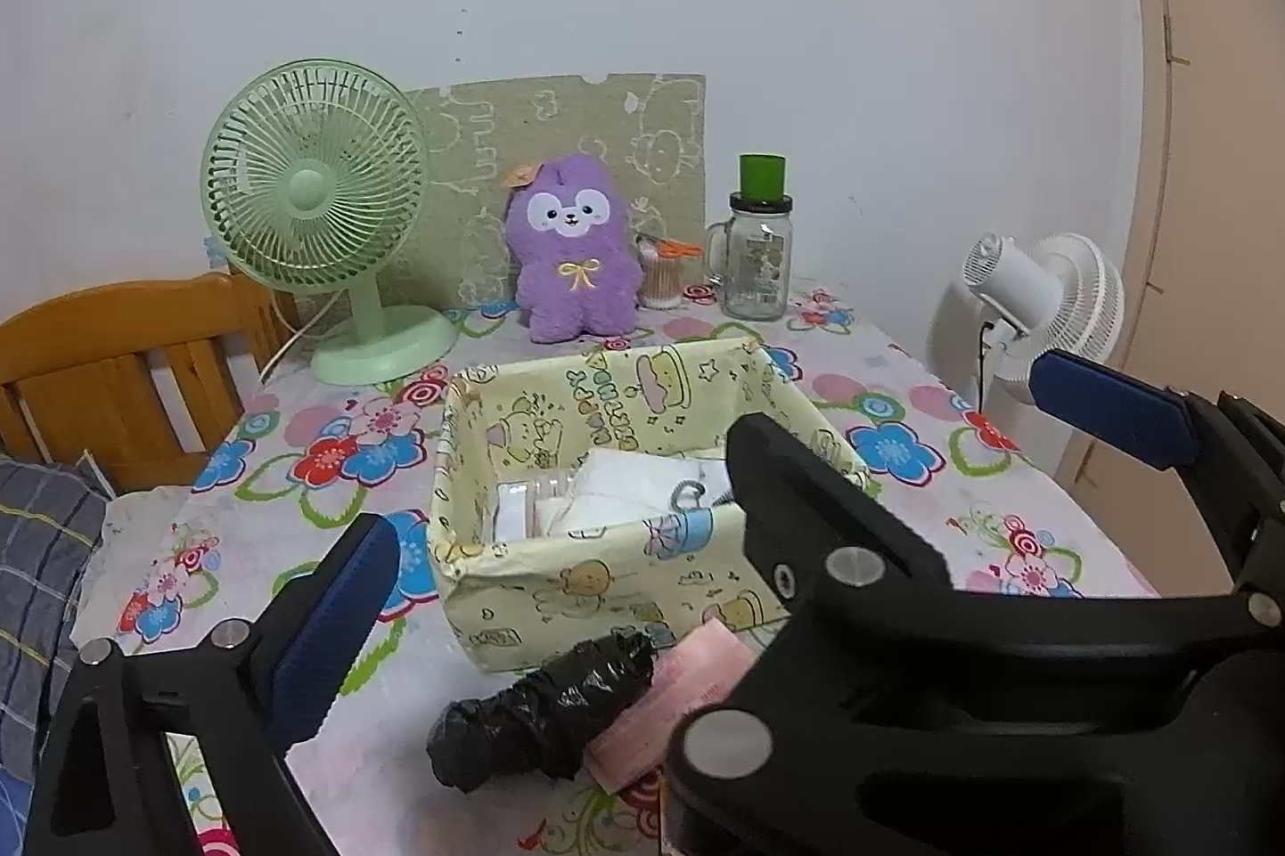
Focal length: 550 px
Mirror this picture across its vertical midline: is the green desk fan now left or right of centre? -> right
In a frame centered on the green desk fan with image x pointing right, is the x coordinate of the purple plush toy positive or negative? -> positive
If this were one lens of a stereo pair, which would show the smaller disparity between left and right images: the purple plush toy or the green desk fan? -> the purple plush toy
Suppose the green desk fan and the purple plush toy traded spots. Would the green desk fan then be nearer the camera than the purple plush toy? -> no
